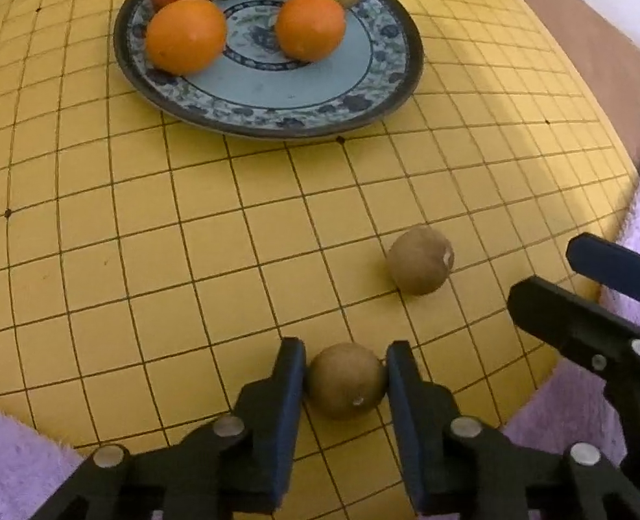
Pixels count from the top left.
The brown kiwi at (343, 380) is at a depth of 0.109 metres.
Measured from the camera, the closer of pixel (76, 230) and pixel (68, 457) is pixel (68, 457).
Of pixel (6, 345) and pixel (32, 90), the one with the larger depth is pixel (32, 90).
Looking through the camera, pixel (307, 135) is about 0.140 metres away.
The estimated depth of pixel (73, 246) from the camera is 0.124 metres.
Taking depth into account, pixel (73, 246) and the brown kiwi at (343, 380) are 0.104 metres apart.
From the viewpoint of this photo, pixel (622, 362) is 0.081 metres away.
